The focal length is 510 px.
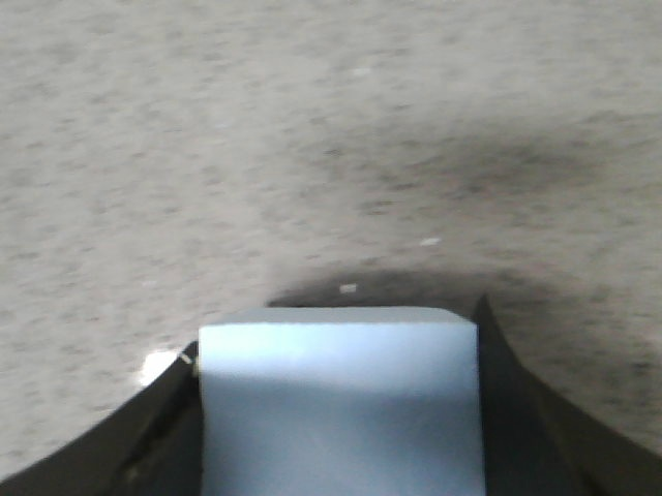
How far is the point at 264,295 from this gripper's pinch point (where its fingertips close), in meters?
0.061

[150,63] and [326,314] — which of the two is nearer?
[326,314]

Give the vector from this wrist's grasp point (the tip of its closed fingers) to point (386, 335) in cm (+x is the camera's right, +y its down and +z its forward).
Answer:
(0.9, -1.2, -1.4)

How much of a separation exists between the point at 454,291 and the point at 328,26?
3.97 inches

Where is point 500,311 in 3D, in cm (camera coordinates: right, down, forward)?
(5.4, 2.4, 16.1)

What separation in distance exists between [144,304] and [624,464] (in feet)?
0.488

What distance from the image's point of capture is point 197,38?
0.603ft

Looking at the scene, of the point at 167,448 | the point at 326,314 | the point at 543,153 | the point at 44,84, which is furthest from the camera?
the point at 44,84

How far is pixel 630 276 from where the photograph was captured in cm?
15.8

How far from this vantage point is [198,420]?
9.7 centimetres

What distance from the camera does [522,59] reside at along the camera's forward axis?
17.0cm

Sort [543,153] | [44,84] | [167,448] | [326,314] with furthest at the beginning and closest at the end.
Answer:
[44,84] > [543,153] > [326,314] > [167,448]

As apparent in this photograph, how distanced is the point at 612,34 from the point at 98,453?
0.184 m

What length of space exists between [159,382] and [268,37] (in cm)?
13.1

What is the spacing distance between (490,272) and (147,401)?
0.114 meters

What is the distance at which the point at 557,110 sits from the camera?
0.546ft

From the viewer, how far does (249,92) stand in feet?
0.589

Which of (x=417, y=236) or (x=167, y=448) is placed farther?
(x=417, y=236)

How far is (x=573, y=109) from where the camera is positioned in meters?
0.166

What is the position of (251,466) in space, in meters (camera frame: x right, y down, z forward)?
(-0.015, 0.045, 0.101)

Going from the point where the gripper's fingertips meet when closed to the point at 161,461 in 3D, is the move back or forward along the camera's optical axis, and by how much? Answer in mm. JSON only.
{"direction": "back", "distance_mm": 36}

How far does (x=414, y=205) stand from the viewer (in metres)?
0.168

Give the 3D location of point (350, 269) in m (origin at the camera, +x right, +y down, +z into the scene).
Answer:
(0.007, 0.011, 0.168)

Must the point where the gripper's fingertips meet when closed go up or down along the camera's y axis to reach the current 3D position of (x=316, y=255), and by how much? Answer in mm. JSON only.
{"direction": "up", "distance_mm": 25}

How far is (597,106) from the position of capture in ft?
0.542

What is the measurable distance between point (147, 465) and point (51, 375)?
4.84 inches

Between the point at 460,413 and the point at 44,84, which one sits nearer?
the point at 460,413
